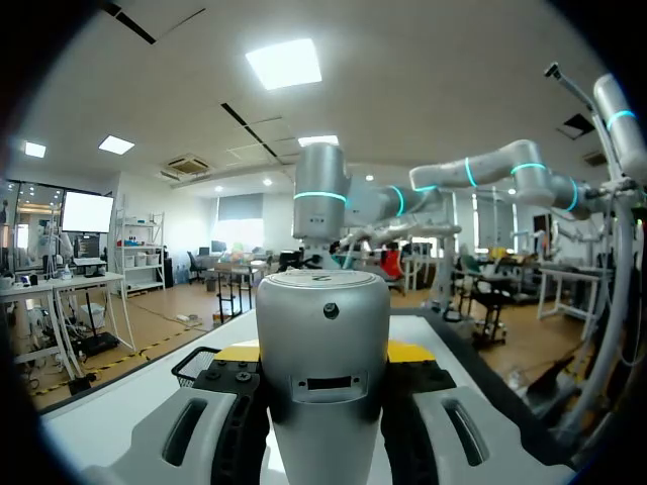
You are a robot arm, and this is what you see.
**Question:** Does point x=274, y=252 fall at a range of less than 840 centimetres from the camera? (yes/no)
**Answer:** Yes

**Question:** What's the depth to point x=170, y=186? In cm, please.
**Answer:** 409.9 centimetres

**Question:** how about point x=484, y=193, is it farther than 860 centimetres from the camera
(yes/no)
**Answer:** No

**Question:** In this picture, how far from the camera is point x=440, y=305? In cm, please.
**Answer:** 207.7 centimetres

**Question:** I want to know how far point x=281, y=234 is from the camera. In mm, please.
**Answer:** 4888 millimetres

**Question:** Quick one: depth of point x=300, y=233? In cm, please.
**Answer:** 36.7 centimetres

